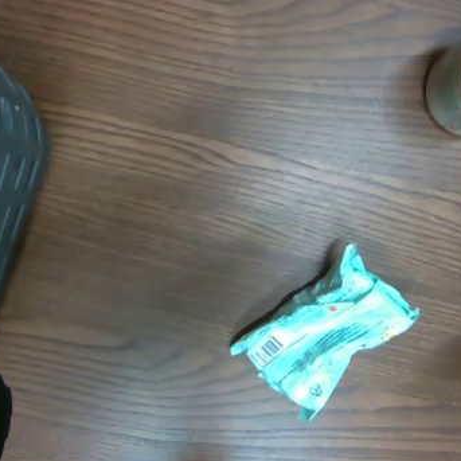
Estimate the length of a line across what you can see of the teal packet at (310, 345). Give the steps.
Real size ≈ 11.3 cm
Edges: (269, 384), (381, 280)
Apparent size = √((381 - 269)² + (384 - 280)²) = 153 px
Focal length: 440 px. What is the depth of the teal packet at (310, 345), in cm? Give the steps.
Depth = focal length × real size / apparent size = 440 × 11.3 / 153 = 32.5 cm
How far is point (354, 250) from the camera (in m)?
0.306
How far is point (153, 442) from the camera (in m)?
0.353
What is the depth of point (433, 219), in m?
0.332
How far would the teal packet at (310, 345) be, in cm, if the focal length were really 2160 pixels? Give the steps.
Depth = focal length × real size / apparent size = 2160 × 11.3 / 153 = 159.5 cm
